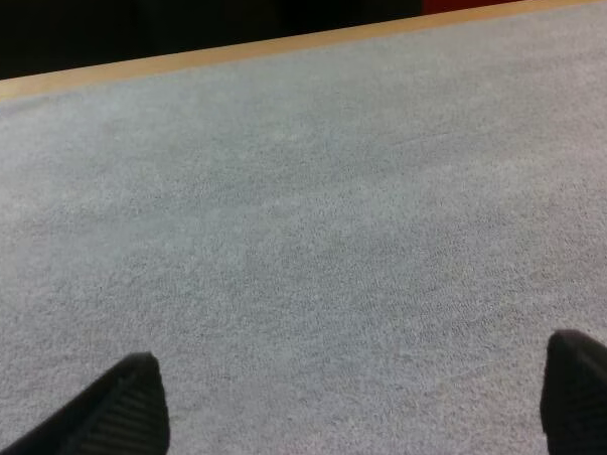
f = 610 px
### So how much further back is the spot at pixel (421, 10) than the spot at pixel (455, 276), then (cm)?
Estimated 26.5 cm.

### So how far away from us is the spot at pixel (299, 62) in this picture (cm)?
Looks like 58.7 cm.

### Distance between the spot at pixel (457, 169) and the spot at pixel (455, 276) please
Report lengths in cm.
I'd say 11.1 cm.

